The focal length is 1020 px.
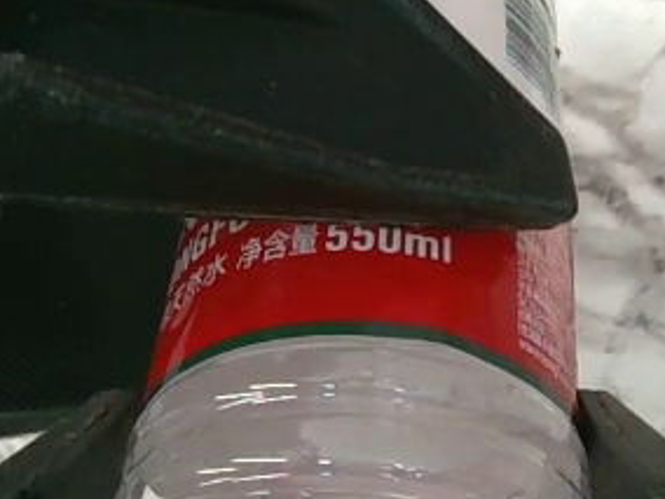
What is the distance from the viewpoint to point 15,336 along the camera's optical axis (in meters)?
0.191

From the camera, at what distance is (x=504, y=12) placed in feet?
0.512

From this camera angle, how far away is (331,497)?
0.104 metres

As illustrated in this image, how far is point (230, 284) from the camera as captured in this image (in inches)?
4.90

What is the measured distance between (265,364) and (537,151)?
0.045 m

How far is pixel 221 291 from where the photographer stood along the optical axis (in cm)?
12.4

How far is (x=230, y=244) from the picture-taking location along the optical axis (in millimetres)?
129

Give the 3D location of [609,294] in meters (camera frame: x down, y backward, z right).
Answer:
(0.015, -0.339, 0.094)

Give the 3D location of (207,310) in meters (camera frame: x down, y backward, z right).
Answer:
(0.007, -0.124, -0.015)

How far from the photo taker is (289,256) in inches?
4.83

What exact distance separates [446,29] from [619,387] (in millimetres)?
230

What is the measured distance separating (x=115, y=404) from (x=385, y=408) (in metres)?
0.047

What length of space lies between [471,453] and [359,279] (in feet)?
0.079

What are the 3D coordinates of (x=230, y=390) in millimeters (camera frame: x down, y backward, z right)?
(16, -114, -11)

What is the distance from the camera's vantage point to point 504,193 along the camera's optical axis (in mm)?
124

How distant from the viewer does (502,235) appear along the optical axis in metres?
0.130
